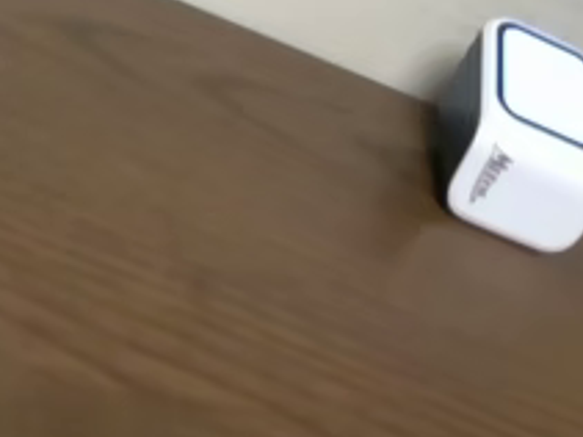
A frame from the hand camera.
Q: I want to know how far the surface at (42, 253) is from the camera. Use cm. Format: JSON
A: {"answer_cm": 35.5}
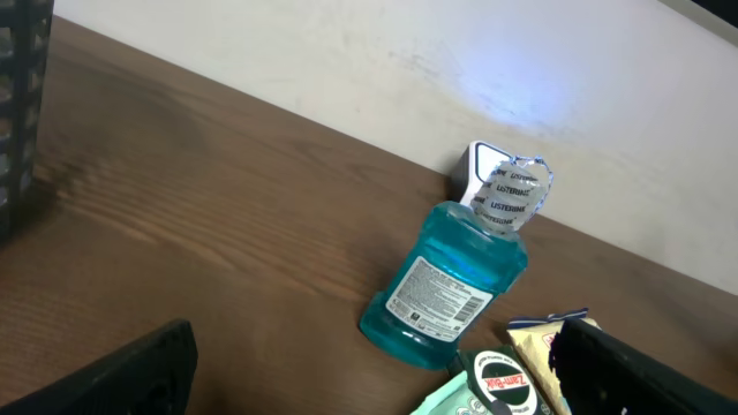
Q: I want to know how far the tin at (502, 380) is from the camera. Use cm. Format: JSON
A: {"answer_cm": 28.7}
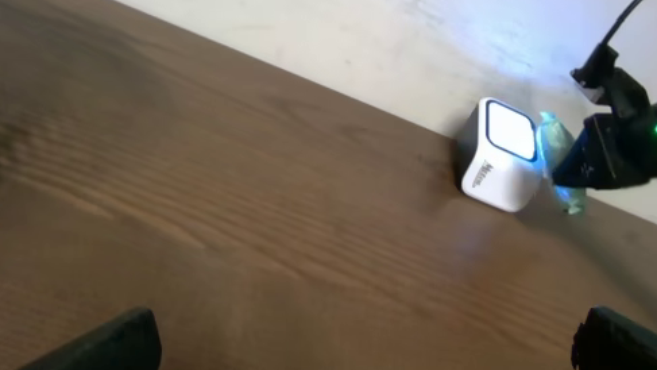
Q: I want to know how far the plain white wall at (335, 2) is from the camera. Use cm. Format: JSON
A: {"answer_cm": 55.1}
